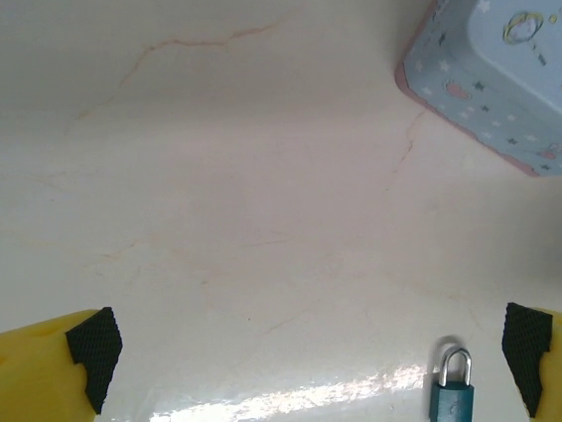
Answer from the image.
Input: how far left-right is the padlock relative to the hand
Report lengths in cm. Round it.
Output: Right: 9 cm
Input: What's the fingertip-to-target distance if the target is the pale blue cartoon tin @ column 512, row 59 in cm? Round it.
Output: Around 15 cm
Input: how much further forward from the gripper tips to the padlock
Report lengths in cm. Round it.
Output: Around 8 cm
Input: How far should the fingers shift up or down, in the wrist frame, to be in line with the padlock in cm? Round it.
Output: Down: 14 cm
